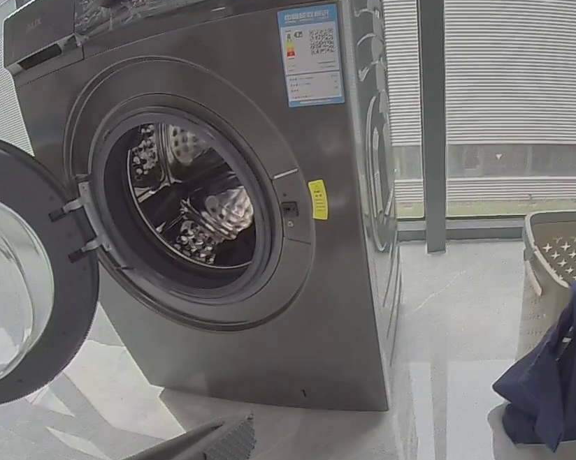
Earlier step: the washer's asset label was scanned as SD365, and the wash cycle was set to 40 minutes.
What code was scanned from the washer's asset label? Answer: The scanned asset label code was SD365.
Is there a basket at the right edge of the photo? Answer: Yes, there is.
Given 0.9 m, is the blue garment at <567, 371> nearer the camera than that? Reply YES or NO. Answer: YES
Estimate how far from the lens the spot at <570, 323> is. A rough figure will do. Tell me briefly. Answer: Roughly 0.38 m from the viewpoint.
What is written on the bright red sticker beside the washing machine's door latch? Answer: The sticker beside the door latch is yellow, not red, and its writing is too small to read.
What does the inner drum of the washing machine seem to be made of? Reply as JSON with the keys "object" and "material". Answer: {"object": "inner drum", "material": "metal"}
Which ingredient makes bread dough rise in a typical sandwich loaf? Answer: Yeast.
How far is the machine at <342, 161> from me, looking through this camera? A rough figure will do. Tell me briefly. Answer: It's roughly 0.44 m from the lens.
